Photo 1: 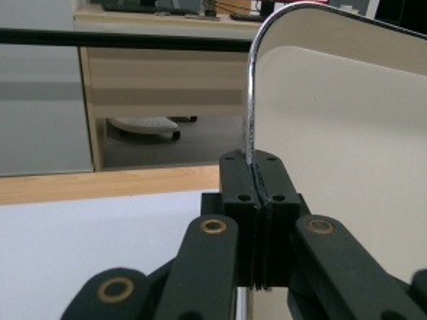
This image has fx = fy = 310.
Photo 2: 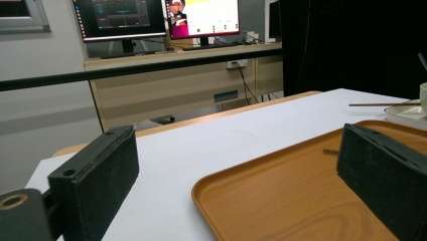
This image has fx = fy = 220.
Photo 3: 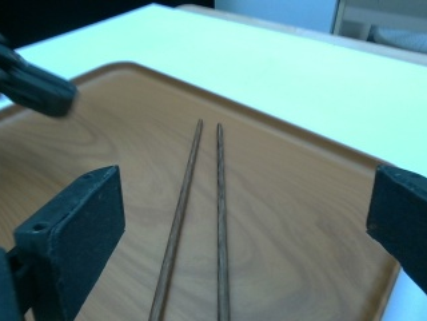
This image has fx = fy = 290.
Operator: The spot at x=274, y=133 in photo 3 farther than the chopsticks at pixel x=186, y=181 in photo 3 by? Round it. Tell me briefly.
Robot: That's about 0.04 metres.
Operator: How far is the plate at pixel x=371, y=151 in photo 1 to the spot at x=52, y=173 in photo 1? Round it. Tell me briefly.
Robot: The distance is about 1.43 metres.
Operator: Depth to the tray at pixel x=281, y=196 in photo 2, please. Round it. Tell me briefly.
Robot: Roughly 0.25 metres from the viewpoint.
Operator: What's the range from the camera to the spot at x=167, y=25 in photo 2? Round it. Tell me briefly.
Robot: 1.70 metres from the camera.
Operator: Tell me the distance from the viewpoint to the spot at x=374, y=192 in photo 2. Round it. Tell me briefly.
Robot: 0.08 metres or so.
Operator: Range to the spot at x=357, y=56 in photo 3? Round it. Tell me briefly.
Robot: Its depth is about 0.39 metres.
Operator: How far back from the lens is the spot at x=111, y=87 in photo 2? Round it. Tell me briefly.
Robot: The spot at x=111, y=87 in photo 2 sits about 1.32 metres away.
